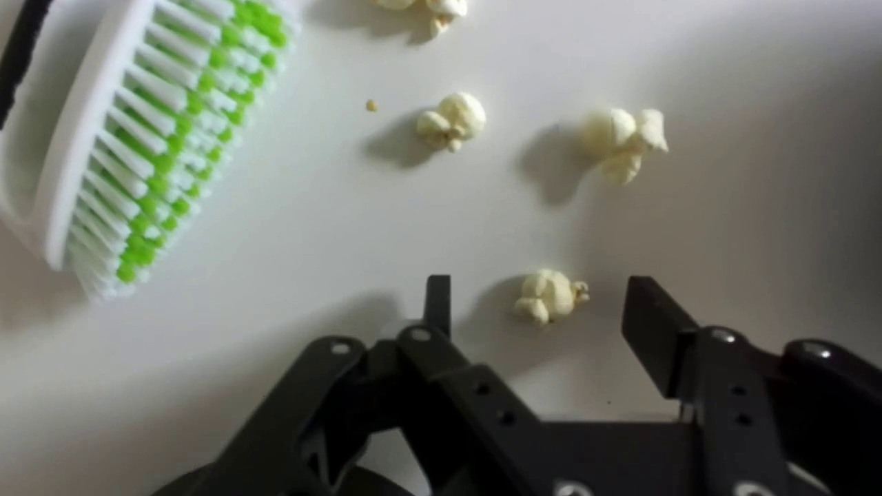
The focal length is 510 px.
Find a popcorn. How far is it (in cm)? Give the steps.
Position in the image: (550, 297)
Opposite edges: (522, 286), (574, 308)
Span in the image = sqrt((574 - 522)**2 + (308 - 286)**2) = 56 px
True span ~ 1.9 cm
Depth = focal length * true span / span in the image = 510 * 1.9 / 56 = 17.3 cm
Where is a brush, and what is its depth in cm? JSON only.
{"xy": [145, 142], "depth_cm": 12.8}
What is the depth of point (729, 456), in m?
0.076
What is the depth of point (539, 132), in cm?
16.6
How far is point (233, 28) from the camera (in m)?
0.125
